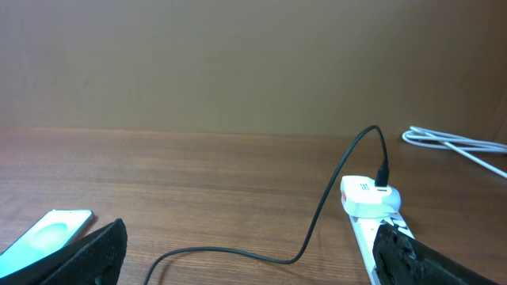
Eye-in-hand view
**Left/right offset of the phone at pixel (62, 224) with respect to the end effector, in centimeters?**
left 25.9

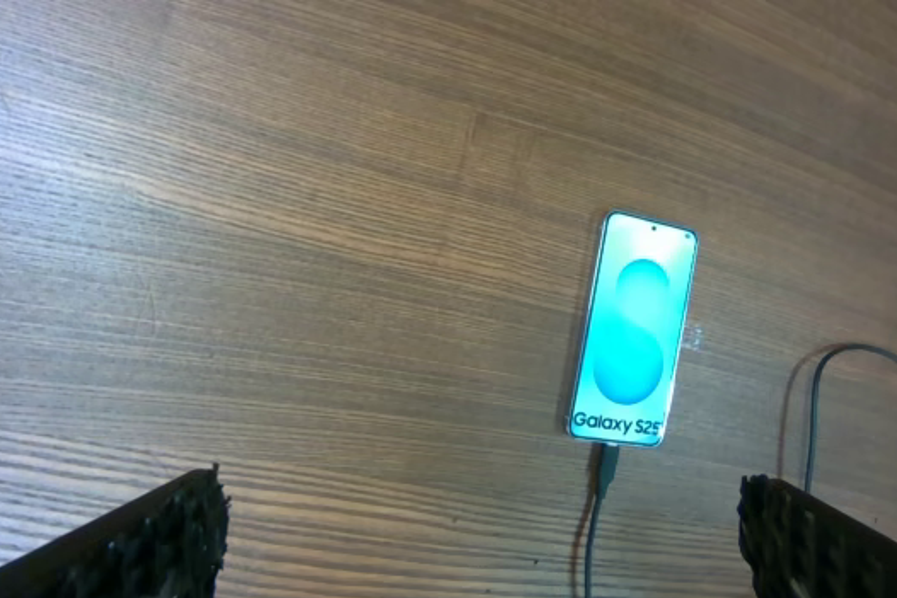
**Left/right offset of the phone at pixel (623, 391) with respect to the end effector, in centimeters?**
right 8.4

